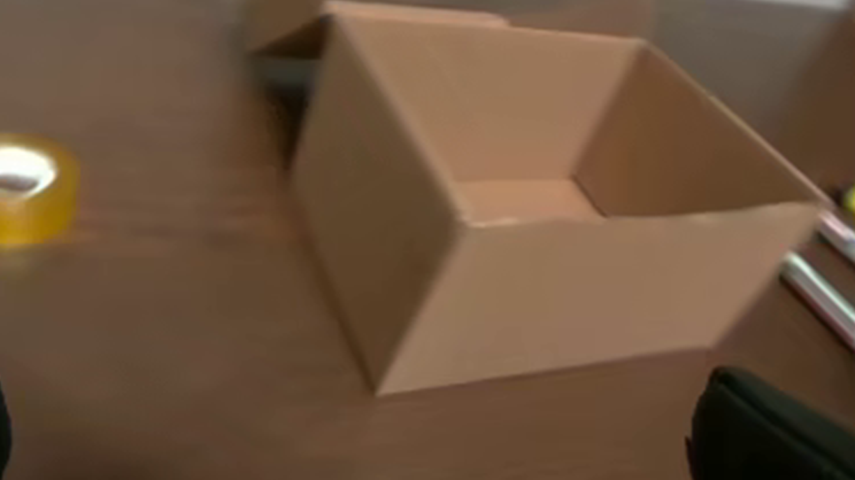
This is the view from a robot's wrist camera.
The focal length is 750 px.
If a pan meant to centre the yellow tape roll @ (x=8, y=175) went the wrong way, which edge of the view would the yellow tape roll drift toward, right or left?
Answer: left
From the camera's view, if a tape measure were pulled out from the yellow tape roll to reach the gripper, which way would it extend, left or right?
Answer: right
